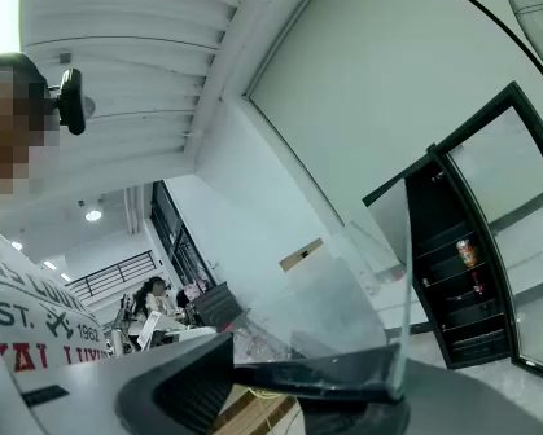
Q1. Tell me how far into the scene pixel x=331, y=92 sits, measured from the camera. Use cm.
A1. 128.4 cm

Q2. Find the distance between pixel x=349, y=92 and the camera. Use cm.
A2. 119.9 cm

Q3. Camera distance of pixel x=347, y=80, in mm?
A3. 1177 mm

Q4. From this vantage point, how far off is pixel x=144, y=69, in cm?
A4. 127.2 cm

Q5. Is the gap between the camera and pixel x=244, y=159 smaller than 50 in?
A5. No

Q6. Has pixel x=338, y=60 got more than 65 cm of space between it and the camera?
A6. Yes

